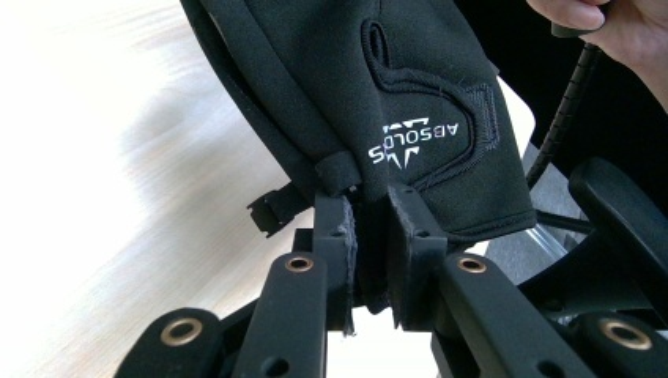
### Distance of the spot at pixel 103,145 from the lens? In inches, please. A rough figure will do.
Measured from the camera, the spot at pixel 103,145 is 7 in away.

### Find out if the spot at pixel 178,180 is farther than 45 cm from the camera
no

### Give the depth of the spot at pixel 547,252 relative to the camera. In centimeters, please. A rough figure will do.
The z-distance from the camera to the spot at pixel 547,252 is 131 cm.

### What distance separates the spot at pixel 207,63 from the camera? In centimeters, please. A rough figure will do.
The z-distance from the camera to the spot at pixel 207,63 is 24 cm.

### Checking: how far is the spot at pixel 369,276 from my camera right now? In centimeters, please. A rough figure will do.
The range from the camera to the spot at pixel 369,276 is 10 cm.

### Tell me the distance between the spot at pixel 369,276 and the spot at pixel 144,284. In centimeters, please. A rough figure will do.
The distance from the spot at pixel 369,276 to the spot at pixel 144,284 is 13 cm.

